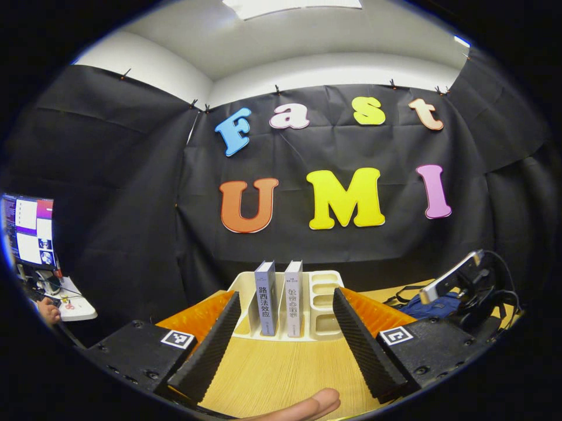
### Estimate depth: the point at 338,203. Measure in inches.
It's roughly 30.6 inches from the lens.

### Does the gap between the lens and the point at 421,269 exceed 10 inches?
yes

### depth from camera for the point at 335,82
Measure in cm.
Estimated at 91.9 centimeters.

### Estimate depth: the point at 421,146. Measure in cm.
Approximately 66.7 centimeters.

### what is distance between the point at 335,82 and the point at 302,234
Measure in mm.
Around 1138 millimeters.

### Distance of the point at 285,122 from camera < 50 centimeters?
no

